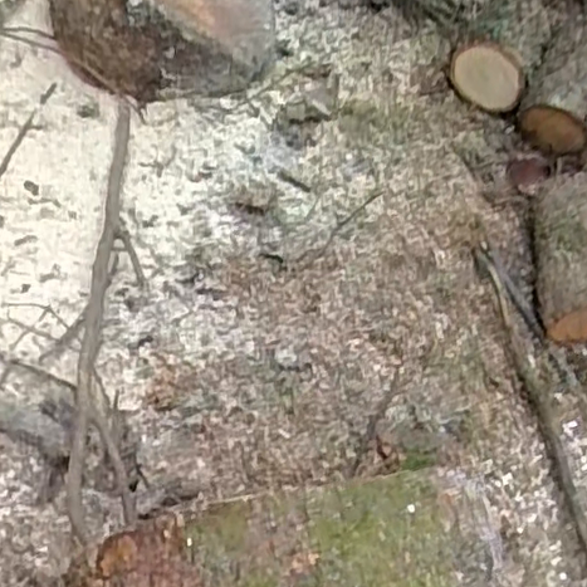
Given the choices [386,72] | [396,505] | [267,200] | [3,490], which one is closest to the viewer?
[396,505]

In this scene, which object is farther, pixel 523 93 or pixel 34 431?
pixel 523 93

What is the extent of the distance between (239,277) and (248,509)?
1.799ft

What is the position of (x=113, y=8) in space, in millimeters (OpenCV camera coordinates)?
(-261, -415, 1139)

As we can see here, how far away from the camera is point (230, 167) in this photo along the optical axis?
115.1cm

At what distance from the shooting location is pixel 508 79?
1345mm

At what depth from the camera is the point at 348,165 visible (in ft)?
4.020

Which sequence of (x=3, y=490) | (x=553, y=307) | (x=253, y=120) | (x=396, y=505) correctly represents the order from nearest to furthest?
(x=396, y=505)
(x=3, y=490)
(x=553, y=307)
(x=253, y=120)

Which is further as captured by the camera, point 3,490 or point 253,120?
point 253,120

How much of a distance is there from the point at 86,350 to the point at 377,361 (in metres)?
0.358

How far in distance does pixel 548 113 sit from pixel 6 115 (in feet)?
2.743

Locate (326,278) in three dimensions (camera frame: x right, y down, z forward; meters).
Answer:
(0.045, -0.021, 1.049)

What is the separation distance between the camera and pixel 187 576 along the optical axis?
0.490 m

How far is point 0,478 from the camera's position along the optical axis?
2.715 feet

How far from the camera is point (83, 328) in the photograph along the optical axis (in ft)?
3.097

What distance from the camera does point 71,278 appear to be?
3.271 ft

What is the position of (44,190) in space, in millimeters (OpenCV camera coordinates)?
(-348, -144, 1089)

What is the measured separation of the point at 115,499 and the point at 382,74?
93.8 centimetres

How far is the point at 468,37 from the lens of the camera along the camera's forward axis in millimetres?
1390

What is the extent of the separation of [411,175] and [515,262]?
9.01 inches

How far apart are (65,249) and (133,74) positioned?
338 mm

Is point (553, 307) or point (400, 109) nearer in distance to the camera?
point (553, 307)

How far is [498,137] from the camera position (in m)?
1.318
